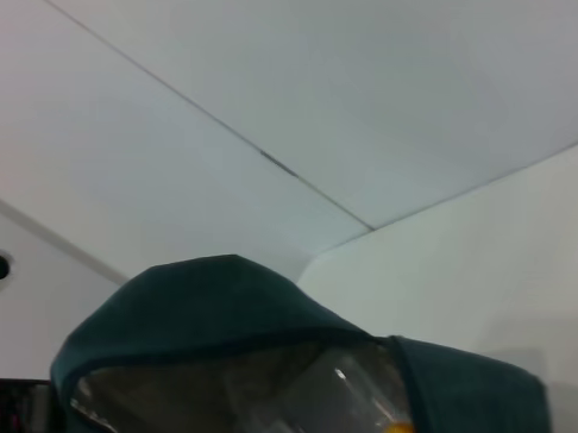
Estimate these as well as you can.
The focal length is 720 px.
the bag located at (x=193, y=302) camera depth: 31.2cm
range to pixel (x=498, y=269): 51.2cm
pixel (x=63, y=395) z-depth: 28.6cm
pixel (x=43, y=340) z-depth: 137.2cm
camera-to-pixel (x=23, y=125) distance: 92.3cm
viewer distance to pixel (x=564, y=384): 38.4cm
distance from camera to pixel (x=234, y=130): 70.4cm
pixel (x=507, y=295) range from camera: 48.3cm
